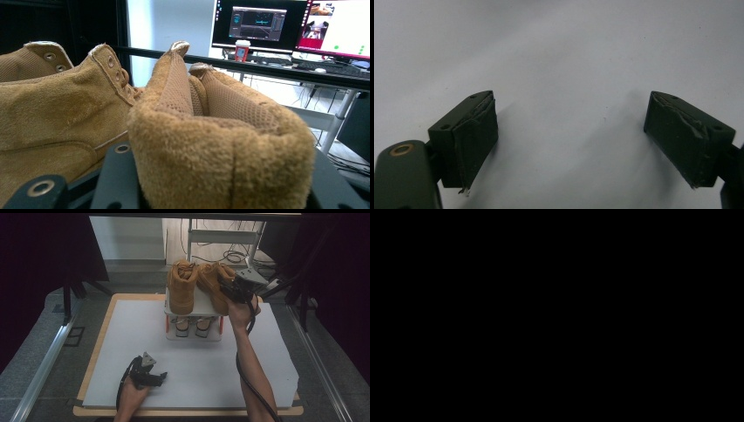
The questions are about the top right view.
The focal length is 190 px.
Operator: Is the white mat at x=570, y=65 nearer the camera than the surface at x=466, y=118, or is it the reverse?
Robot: That would be the surface at x=466, y=118.
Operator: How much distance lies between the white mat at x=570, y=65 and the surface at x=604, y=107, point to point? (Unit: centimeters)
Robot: I'd say 3.4 centimeters.
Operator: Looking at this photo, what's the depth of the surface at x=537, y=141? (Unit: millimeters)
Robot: Around 99 millimeters.
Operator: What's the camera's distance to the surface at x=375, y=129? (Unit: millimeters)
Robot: Maybe 100 millimeters.
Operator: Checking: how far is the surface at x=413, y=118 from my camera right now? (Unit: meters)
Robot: Roughly 0.103 meters from the viewpoint.
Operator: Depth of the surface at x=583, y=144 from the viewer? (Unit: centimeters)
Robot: Estimated at 9.9 centimeters.
